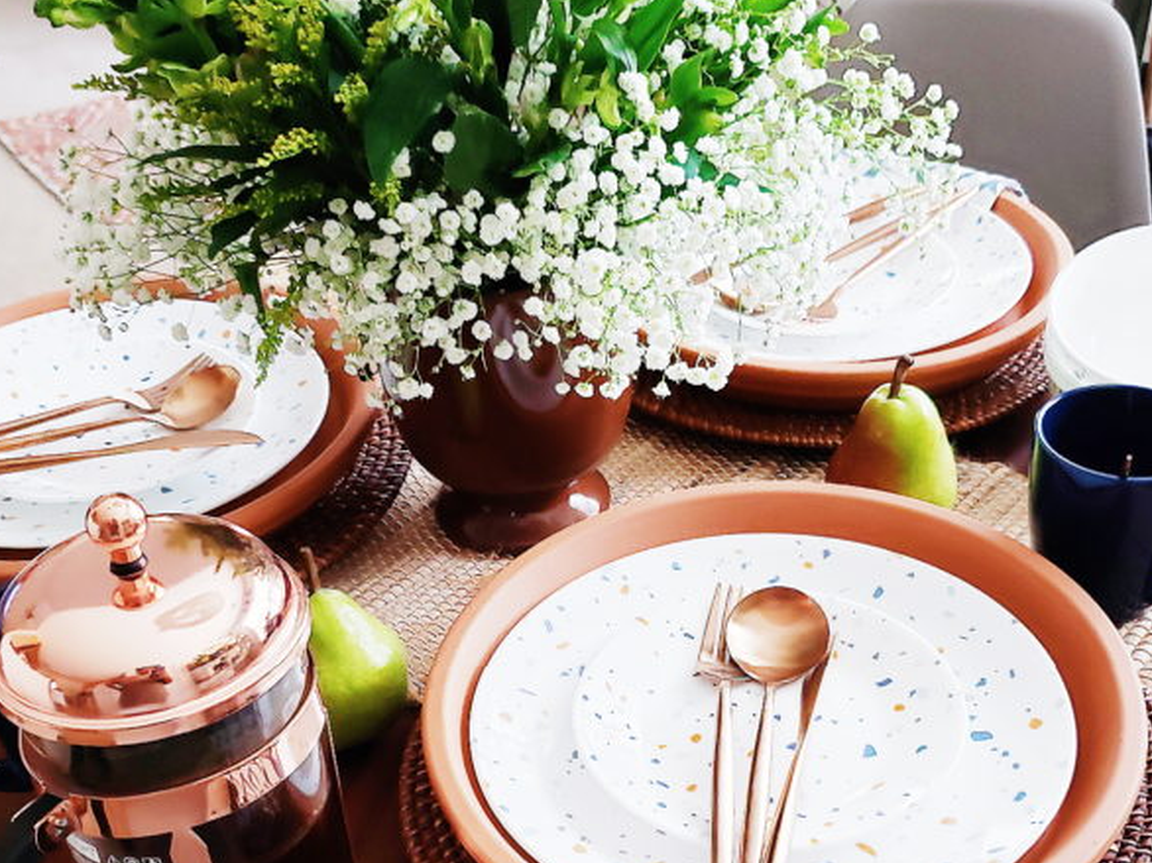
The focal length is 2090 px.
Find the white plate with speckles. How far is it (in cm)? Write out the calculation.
Position in the image: (873, 746)
Opposite edges: (468, 722), (1072, 746)
Span in pixels = √((1072 - 468)² + (746 - 722)²) = 604 px
True span ≈ 26.3 cm
Distance = focal length × true span / span in pixels = 2090 × 26.3 / 604 = 91.0 cm
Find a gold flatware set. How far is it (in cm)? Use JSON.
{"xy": [767, 663], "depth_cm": 93.4}
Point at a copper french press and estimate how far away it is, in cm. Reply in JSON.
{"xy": [166, 803], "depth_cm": 75.2}
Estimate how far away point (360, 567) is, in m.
1.098
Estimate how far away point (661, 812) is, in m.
0.881
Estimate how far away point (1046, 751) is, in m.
0.892
